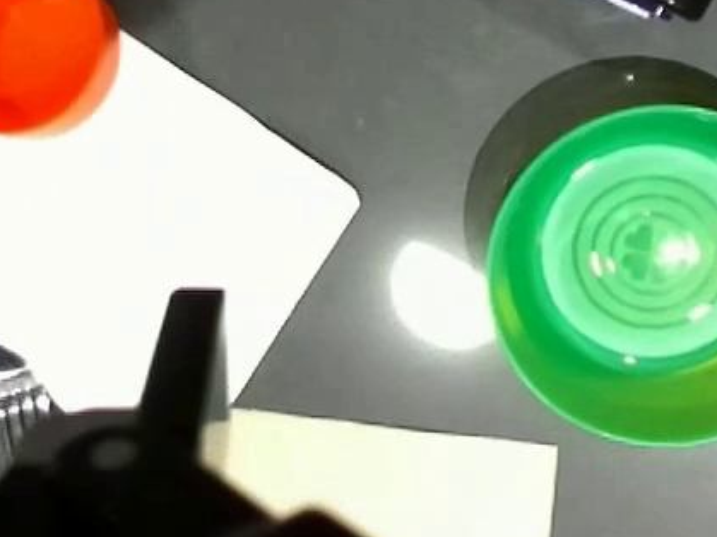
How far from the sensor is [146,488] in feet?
0.367

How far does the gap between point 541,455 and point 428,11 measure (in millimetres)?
180

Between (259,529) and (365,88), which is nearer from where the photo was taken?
(259,529)

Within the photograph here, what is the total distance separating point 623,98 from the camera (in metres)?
0.466

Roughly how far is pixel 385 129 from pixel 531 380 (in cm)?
11.1

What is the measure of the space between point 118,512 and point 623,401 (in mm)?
381

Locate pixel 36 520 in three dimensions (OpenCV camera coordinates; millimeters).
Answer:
(-29, 23, 113)

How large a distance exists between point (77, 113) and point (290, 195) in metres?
0.087

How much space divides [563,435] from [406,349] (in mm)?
70

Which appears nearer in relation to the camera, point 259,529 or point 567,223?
point 259,529

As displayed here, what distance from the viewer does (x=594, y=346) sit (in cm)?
47.9

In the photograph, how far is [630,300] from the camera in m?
0.475

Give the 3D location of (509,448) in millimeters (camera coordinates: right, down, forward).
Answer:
(60, 72, 504)

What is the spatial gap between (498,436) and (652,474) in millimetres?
61

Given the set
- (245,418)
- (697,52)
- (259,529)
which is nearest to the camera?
(259,529)

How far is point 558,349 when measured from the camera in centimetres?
47.4

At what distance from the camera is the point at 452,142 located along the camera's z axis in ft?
1.574

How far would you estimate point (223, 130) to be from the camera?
489mm

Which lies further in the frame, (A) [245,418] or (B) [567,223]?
(A) [245,418]

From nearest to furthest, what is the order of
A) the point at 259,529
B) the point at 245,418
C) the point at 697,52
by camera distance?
the point at 259,529 → the point at 697,52 → the point at 245,418

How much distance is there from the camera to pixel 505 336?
0.447 m

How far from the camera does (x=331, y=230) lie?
19.35 inches

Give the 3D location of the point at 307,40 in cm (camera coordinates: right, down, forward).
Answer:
(-2.0, -8.8, 47.9)
